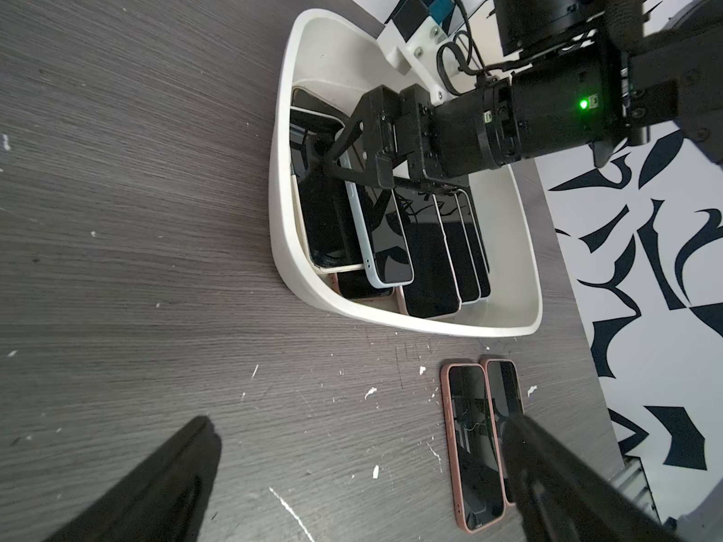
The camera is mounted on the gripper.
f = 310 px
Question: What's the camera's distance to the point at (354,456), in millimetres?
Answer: around 263 mm

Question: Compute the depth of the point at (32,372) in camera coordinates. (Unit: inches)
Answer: around 6.4 in

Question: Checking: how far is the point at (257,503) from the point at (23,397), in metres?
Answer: around 0.147 m

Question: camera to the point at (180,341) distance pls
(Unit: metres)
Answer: around 0.207 m

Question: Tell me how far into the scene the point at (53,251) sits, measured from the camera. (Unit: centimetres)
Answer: around 17.9 cm

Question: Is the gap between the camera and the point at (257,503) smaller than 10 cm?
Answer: no

